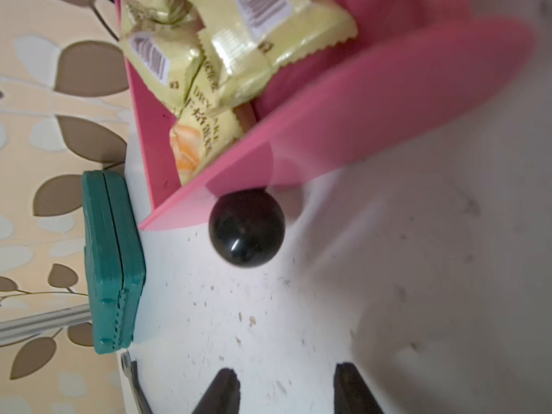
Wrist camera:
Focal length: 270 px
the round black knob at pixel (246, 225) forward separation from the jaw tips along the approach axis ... 2 centimeters
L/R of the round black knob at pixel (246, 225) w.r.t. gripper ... Left
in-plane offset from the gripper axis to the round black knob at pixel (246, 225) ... 1 centimeter left, then 5 centimeters up
